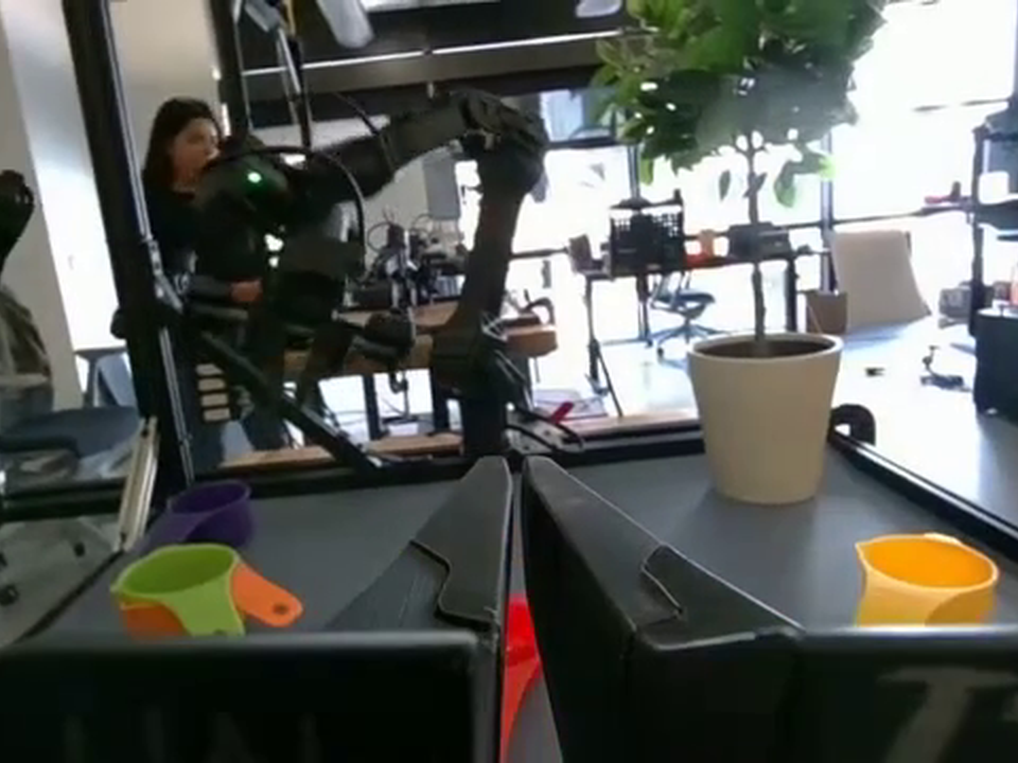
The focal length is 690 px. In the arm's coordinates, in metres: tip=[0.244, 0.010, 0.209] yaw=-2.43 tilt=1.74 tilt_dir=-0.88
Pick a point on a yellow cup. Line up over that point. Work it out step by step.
Yellow cup: at (929, 579)
Going straight down, the gripper lands: below the picture
Gap right in the picture ≈ 0.261 m
Gap up in the picture ≈ 0.286 m
Picture right, in the arm's axes = (cos(yaw), sin(yaw)) = (cos(-2.43), sin(-2.43)) = (-0.757, -0.653)
Picture up, in the arm's axes = (-sin(yaw), cos(yaw)) = (0.653, -0.757)
Move = gap right × picture right + gap up × picture up = 0.261 × (-0.757, -0.653) + 0.286 × (0.653, -0.757) = (-0.011, -0.387) m
Goal = tip + move = (0.244, 0.010) + (-0.011, -0.387) = (0.233, -0.377) m
Distance to move = √((-0.011)² + (-0.387)²) = 0.387 m
Lined up before moving (within 0.02 m)? 0.387 ≥ 0.02, so no
